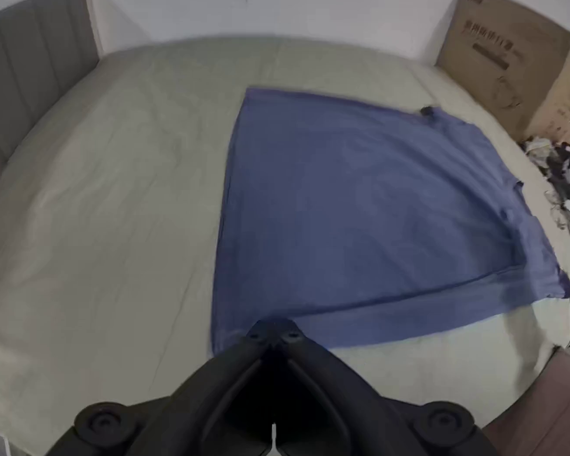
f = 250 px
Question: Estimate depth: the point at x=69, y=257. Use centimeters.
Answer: 22.9 cm.

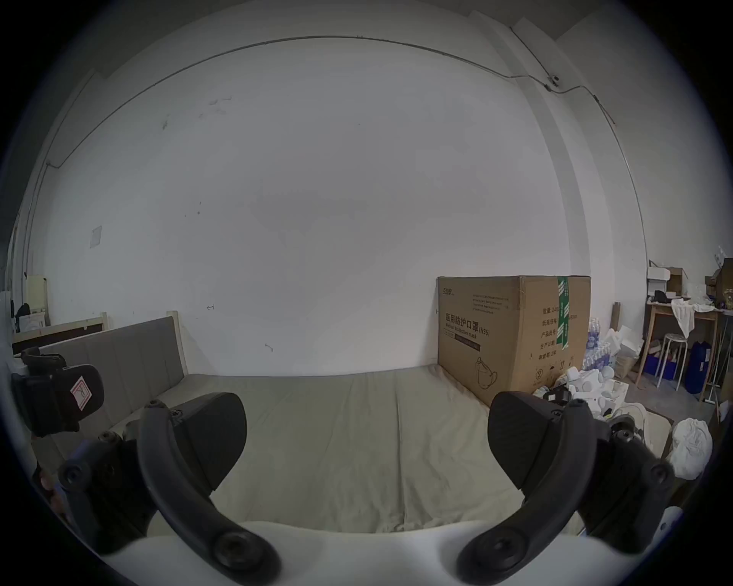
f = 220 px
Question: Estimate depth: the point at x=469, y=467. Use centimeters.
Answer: 39.9 cm.

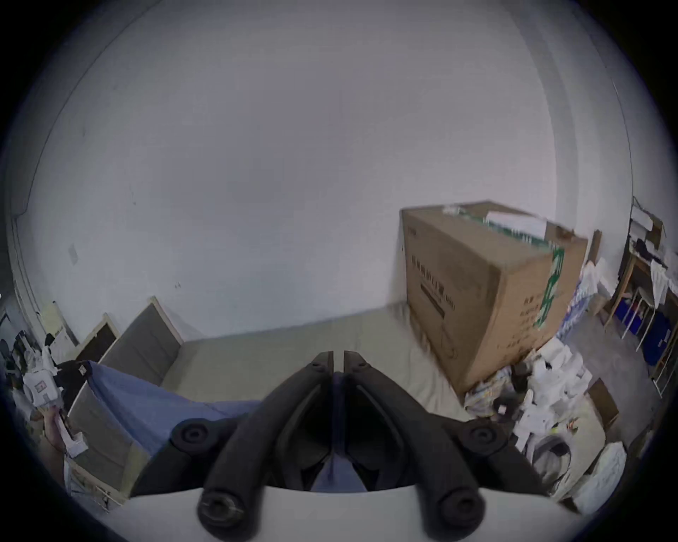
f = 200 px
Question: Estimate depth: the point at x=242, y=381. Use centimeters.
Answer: 75.6 cm.

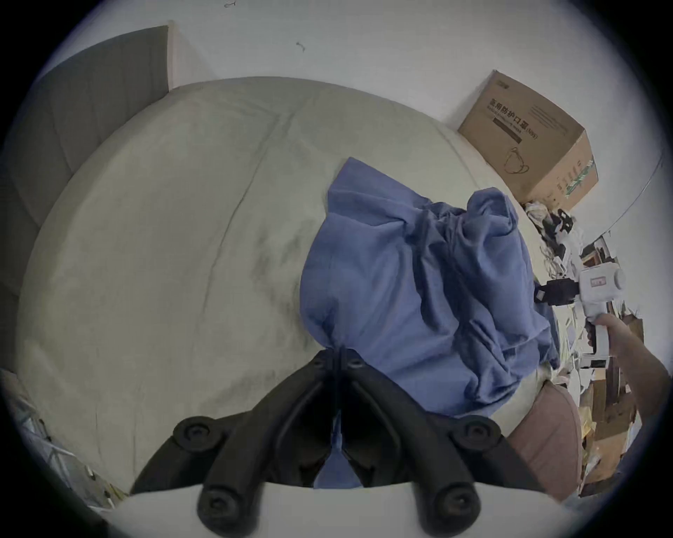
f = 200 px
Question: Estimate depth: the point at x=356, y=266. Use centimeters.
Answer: 18.9 cm.

